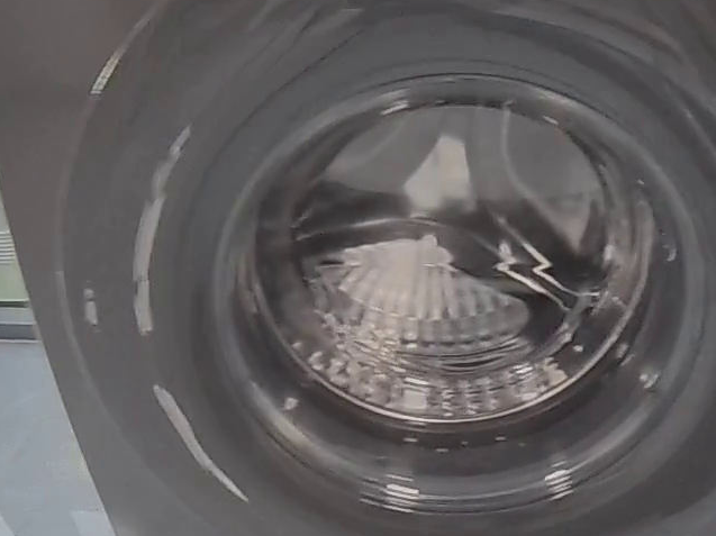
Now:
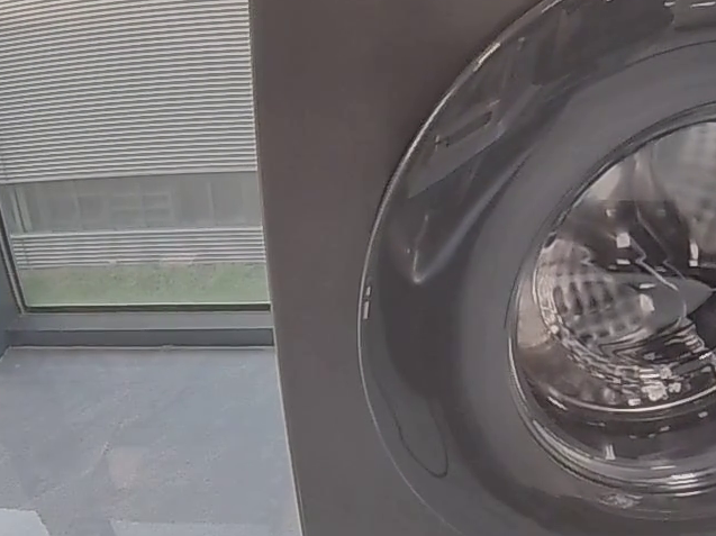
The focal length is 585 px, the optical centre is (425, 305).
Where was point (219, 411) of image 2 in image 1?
hidden
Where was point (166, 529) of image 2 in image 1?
[62, 515]
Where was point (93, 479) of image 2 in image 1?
[9, 465]
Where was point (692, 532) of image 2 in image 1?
out of view
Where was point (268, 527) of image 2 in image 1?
hidden
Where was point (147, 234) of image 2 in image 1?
hidden
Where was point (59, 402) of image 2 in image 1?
out of view
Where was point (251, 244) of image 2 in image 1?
hidden
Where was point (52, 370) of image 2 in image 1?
out of view
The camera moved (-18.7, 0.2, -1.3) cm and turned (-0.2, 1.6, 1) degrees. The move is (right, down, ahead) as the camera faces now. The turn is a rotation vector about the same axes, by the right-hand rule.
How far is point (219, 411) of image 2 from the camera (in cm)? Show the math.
Match in image 1: hidden, so can't triangulate
Estimated depth: about 98.6 cm
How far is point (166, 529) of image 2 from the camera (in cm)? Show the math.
Match in image 1: (62, 515)
Lens distortion: too large to triangulate
Estimated depth: about 74.8 cm
